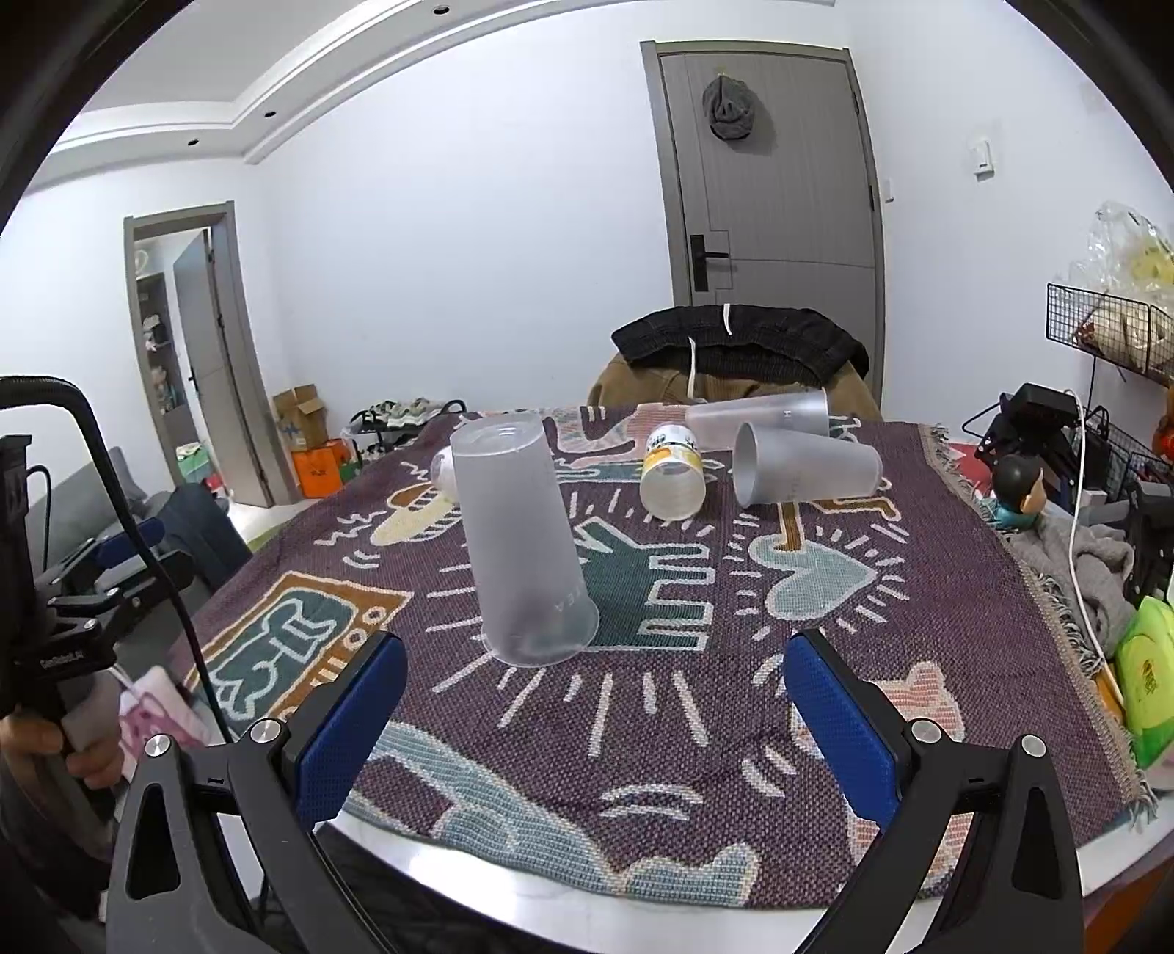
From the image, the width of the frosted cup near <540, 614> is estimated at 6.5cm.
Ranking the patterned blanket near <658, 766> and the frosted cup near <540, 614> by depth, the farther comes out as the frosted cup.
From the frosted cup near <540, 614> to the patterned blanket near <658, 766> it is 11.9cm.
